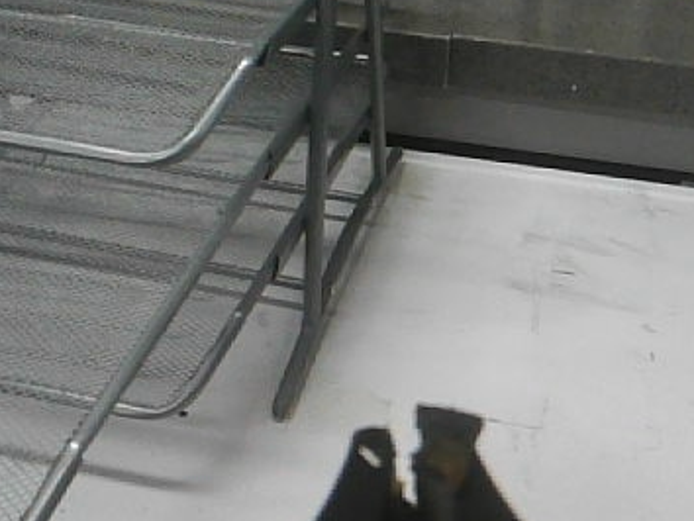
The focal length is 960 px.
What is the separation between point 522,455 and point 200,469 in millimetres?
155

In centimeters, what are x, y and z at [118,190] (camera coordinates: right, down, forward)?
(-15.3, -4.7, 65.6)

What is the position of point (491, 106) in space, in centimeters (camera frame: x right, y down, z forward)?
(10.5, -11.2, 69.5)

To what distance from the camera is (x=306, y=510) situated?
443 millimetres

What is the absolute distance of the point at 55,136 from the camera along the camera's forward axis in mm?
402

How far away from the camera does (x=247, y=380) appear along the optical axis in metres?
0.51

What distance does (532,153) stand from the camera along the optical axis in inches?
27.98

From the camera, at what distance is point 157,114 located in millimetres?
415

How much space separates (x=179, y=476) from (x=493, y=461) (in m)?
0.15

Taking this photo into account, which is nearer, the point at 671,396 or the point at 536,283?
the point at 671,396

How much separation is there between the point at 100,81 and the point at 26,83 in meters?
0.03

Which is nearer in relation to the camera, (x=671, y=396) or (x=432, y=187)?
(x=671, y=396)

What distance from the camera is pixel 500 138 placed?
0.71m

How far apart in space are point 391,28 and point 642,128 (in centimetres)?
19.2

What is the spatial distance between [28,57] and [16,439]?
0.600 ft

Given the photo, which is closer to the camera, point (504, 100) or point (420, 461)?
point (420, 461)

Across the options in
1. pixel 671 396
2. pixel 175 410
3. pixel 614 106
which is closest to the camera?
pixel 175 410

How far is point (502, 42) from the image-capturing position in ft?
2.16

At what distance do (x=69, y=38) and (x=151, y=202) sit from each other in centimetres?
17.0

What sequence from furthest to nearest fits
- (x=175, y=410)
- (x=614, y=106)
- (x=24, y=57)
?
(x=614, y=106)
(x=24, y=57)
(x=175, y=410)

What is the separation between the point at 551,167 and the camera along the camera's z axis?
2.336 ft

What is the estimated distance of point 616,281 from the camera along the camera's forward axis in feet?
1.95

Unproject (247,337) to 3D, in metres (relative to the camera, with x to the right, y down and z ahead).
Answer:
(-0.055, 0.043, 0.542)
